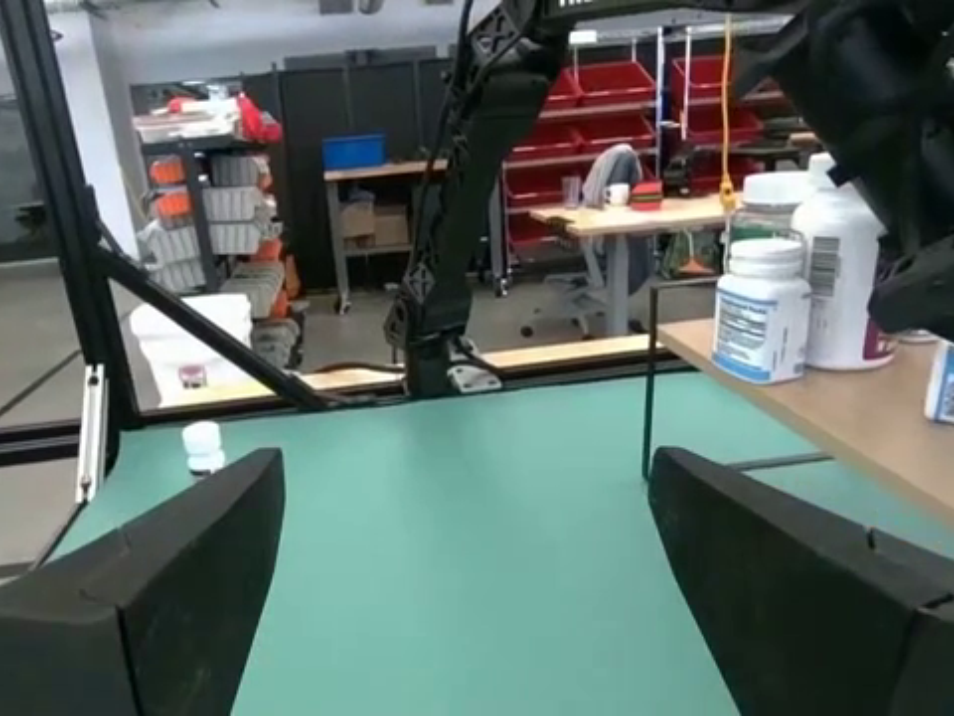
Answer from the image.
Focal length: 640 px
Question: Where does the white bottle at x=762, y=297 sit, left or right, with respect to the gripper?
Options: left | right
Answer: right

Question: how far is the white cap at x=770, y=187 off the gripper line vertically in the hand cam
(in mm)
Answer: 13 millimetres up.

Question: How much further along its pointing direction must the tool tip go to reach the level of the white cap at x=770, y=187?
Options: 360 millimetres | 619 millimetres
Answer: 360 millimetres

Question: teleop check: sideways distance from claw to the white cap at x=770, y=187?
Options: 241 millimetres right | 241 millimetres left
Answer: 241 millimetres right

